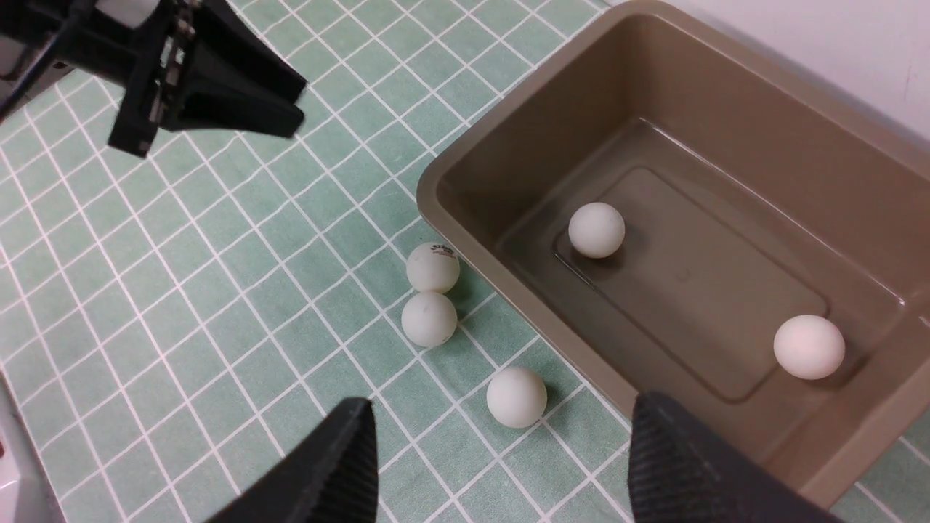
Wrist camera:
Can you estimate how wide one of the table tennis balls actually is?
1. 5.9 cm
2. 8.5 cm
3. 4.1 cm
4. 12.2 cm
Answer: 3.
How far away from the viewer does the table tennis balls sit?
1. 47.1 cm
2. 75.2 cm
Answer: 1.
